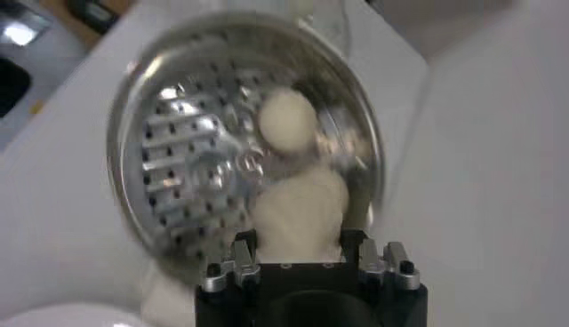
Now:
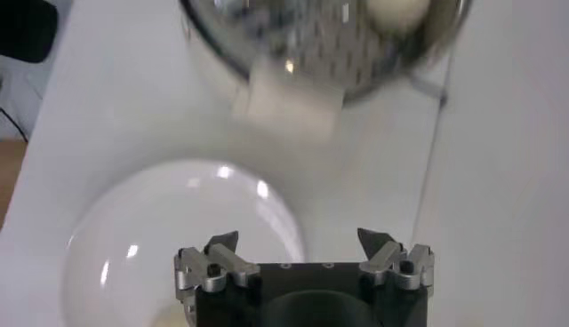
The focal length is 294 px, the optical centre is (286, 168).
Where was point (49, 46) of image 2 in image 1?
[7, 109]
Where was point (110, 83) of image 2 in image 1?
[36, 203]
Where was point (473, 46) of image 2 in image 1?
[395, 218]
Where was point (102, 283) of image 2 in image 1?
out of view
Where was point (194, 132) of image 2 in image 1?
[109, 265]
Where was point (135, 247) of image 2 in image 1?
out of view
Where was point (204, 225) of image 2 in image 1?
out of view
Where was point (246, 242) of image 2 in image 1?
out of view
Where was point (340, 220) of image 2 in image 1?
out of view
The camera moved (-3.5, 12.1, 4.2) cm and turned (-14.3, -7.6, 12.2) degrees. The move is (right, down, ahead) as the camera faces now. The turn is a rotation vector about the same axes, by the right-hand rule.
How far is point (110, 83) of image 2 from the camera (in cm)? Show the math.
In image 1: (36, 203)
Lens distortion: small
Without the rotation = (36, 203) rotated by (14.3, 7.6, -12.2) degrees = (104, 173)
Parallax in y = 173 − 83 = 90 px
Pixels from centre = 173 − 168 = 5 px
Depth = (focal length × move down − pixels from centre × move ahead) / parallax = (294 × 12.1 − 5 × 4.2) / 90 = (3557.4 − 21) / 90 = 3536.4 / 90 = 39.3 cm
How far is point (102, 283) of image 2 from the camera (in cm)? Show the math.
In image 1: out of view, so can't triangulate
Depth ≈ 37.5 cm
